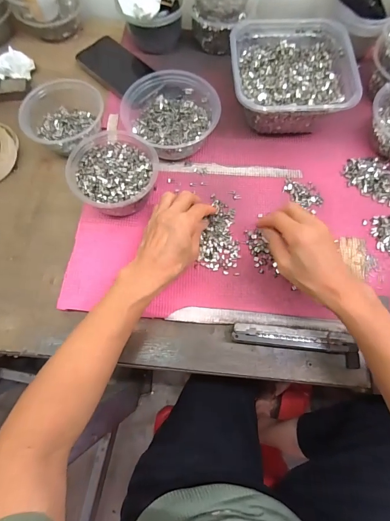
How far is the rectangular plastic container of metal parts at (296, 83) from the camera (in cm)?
48.3
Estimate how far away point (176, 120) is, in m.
0.438
